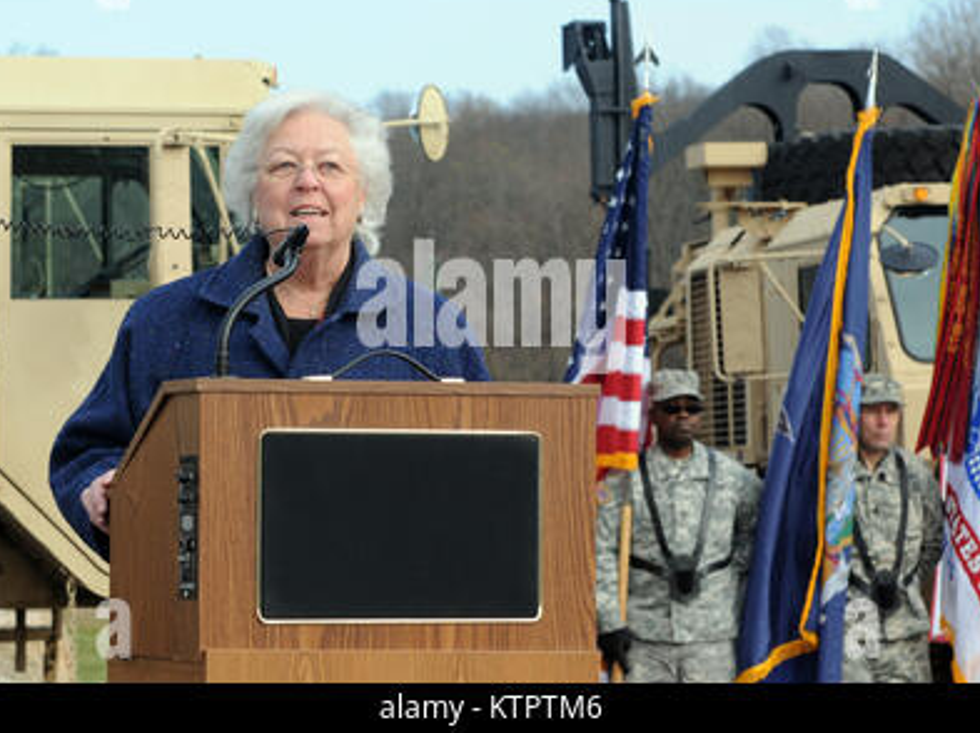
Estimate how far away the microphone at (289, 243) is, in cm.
577.0
